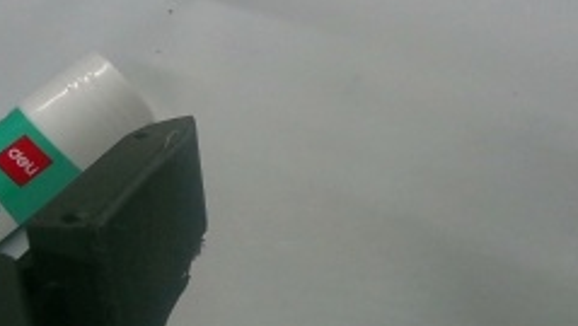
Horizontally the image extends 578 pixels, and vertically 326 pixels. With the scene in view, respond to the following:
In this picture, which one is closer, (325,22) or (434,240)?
(434,240)

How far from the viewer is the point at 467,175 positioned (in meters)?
0.14

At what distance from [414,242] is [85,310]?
0.293 feet

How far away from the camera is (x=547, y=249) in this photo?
0.13m

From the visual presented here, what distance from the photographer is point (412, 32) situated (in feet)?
0.57

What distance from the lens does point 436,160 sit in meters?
0.15

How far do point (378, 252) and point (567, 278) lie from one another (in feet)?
0.16

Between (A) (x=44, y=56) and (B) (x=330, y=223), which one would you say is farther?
(A) (x=44, y=56)

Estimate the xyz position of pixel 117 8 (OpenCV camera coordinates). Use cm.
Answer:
(-6.2, -5.7, 20.3)

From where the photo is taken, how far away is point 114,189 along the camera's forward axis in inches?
3.01

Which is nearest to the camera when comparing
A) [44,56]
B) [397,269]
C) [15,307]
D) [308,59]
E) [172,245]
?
[15,307]

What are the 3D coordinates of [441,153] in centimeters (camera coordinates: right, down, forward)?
(4.5, -0.3, 14.9)

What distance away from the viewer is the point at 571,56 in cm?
15.7

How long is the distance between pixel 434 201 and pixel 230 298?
6.0 centimetres

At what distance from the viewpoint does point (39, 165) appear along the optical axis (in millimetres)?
149

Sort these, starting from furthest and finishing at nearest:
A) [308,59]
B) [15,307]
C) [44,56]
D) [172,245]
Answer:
1. [44,56]
2. [308,59]
3. [172,245]
4. [15,307]

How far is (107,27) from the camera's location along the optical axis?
7.82 inches

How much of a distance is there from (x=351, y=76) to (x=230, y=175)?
0.05 m

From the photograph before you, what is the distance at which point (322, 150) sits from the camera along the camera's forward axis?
15.7cm

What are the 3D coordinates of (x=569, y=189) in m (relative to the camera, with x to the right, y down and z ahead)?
(0.078, 0.007, 0.137)

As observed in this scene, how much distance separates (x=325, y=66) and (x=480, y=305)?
89 mm

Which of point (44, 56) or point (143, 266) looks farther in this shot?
point (44, 56)

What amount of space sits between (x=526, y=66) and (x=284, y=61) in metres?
0.08
